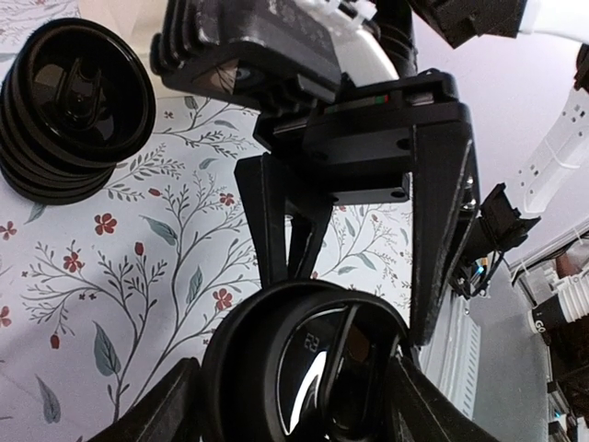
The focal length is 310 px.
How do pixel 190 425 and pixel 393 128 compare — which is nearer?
pixel 190 425

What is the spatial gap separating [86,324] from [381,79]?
0.642ft

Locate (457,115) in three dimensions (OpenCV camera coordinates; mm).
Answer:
(58, -35, 95)

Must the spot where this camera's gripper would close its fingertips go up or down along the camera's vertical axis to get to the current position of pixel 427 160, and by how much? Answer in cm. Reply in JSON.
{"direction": "up", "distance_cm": 7.1}

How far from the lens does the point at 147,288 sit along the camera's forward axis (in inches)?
7.07

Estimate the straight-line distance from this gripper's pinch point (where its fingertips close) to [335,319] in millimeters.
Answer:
24

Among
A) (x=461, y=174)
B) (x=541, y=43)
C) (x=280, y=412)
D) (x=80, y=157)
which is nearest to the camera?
(x=280, y=412)

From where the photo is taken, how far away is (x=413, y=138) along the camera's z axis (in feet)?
0.337

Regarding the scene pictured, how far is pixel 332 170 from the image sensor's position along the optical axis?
156mm

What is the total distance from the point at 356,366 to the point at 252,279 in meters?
0.145

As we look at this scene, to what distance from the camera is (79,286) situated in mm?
153

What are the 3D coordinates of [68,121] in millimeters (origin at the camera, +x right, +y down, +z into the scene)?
(-114, -49, 128)

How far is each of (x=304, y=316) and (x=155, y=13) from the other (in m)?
0.231

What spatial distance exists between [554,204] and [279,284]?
742 millimetres

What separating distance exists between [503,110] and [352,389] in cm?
65.7

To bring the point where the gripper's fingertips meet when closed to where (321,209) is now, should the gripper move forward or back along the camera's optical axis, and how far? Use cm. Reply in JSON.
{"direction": "forward", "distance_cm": 8.4}

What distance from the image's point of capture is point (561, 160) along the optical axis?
0.938 ft

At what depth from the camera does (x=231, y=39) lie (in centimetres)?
6.0

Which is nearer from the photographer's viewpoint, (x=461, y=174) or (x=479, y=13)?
(x=461, y=174)

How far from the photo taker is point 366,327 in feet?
0.336

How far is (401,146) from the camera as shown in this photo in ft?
0.378

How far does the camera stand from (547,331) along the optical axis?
21.74 inches

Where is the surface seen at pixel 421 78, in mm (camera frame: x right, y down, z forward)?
(50, -53, 106)

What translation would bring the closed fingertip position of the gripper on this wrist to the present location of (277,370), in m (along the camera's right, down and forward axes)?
(-0.004, -0.013, -0.020)

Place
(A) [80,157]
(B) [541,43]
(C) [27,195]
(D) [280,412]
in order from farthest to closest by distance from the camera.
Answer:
(B) [541,43] → (C) [27,195] → (A) [80,157] → (D) [280,412]

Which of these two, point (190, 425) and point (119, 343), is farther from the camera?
point (119, 343)

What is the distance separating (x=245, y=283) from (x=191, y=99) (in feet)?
0.638
